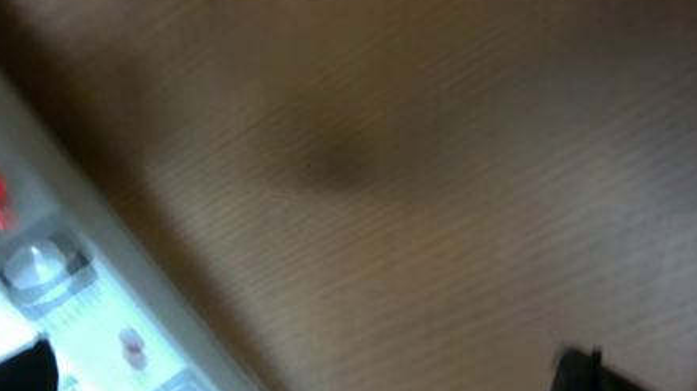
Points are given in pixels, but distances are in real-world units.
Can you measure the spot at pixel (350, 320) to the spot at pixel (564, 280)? ~2.5 in
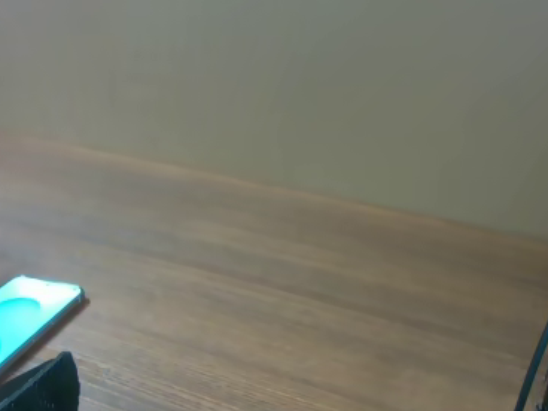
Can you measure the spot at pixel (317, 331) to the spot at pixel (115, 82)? ~19.0 in
